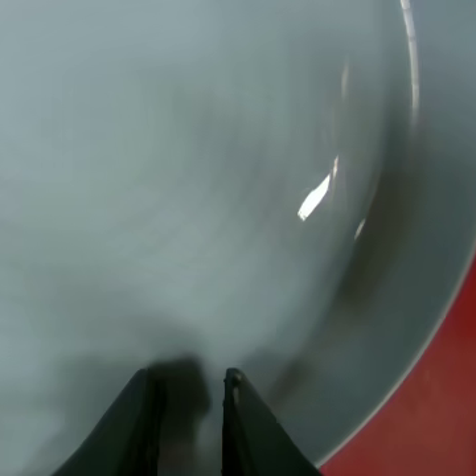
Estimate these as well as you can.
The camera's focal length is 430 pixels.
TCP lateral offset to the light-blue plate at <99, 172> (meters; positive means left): +0.019
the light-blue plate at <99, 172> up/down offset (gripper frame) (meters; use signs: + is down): -0.044
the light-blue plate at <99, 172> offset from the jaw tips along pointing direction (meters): 0.019
